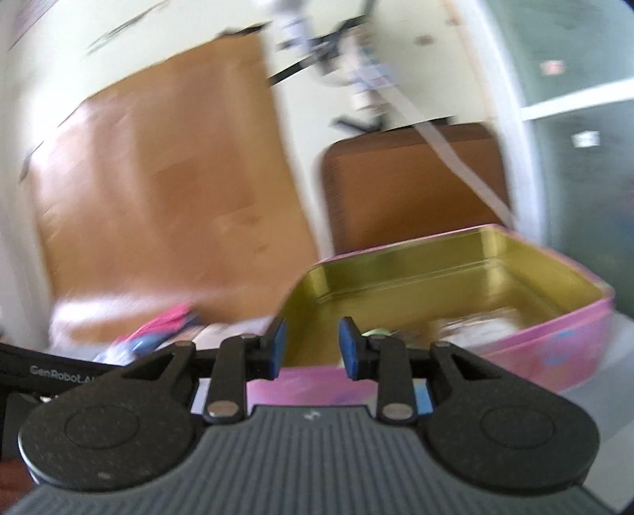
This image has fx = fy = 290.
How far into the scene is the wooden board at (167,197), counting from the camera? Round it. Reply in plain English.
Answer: It's 20 in away.
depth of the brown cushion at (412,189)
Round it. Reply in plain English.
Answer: 18 in, roughly.
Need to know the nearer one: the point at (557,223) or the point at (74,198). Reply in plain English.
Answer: Pretty sure it's the point at (557,223).
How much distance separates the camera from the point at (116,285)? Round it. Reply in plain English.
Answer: About 22 in from the camera.
